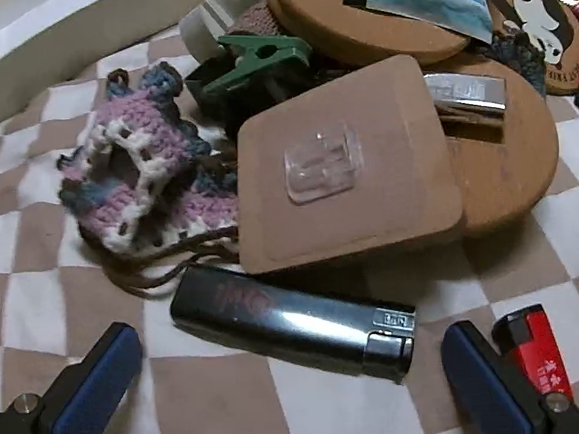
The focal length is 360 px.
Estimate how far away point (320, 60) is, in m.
0.143
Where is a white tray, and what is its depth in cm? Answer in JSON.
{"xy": [55, 12], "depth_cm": 32.7}
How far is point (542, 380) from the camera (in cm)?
8.6
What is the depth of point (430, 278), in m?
0.121
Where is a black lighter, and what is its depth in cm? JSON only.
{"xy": [291, 319], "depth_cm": 10.9}
